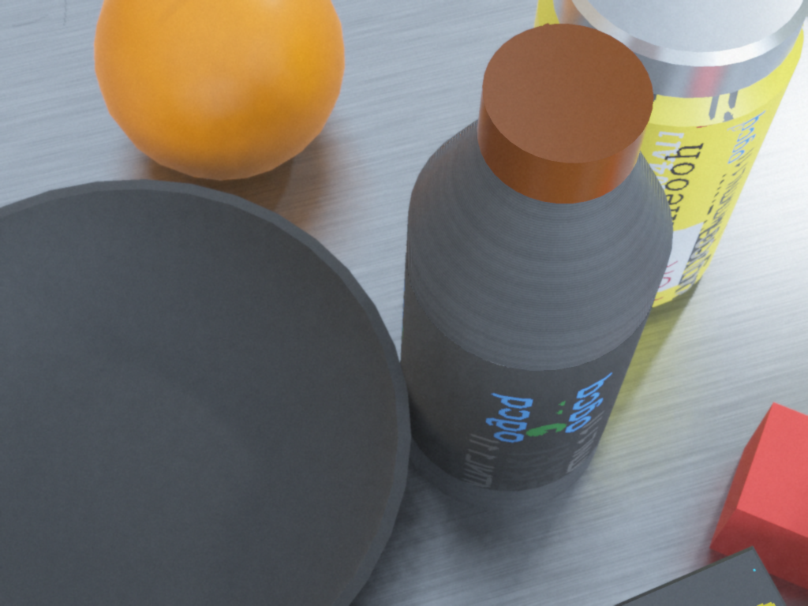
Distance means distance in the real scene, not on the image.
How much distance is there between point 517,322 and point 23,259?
6.01 inches

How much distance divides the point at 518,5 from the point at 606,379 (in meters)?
0.174

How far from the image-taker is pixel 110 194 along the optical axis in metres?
0.355

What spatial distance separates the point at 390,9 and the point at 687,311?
0.437 feet

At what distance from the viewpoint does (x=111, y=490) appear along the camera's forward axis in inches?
13.87

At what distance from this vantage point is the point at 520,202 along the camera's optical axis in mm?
253

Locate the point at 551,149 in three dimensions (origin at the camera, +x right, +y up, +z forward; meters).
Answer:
(0.025, 0.026, 0.237)

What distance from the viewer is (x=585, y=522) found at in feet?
1.166

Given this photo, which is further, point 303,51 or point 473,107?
point 473,107

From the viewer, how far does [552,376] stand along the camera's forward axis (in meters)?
0.284

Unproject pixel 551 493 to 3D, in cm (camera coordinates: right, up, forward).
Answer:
(3.7, -4.8, 35.3)

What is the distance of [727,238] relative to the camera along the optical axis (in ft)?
1.299

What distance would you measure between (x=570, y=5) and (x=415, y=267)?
6.7 centimetres

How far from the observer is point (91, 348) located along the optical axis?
0.369 metres

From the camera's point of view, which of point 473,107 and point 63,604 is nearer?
point 63,604

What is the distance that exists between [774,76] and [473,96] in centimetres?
12.8

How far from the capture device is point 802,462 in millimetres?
332

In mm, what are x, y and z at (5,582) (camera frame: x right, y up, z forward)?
(-97, -68, 339)

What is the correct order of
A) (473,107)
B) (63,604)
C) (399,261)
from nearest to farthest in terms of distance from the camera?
(63,604) → (399,261) → (473,107)

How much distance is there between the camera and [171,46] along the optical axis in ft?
1.152

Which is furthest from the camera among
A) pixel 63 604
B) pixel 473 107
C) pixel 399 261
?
pixel 473 107

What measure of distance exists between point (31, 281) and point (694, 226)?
0.559ft
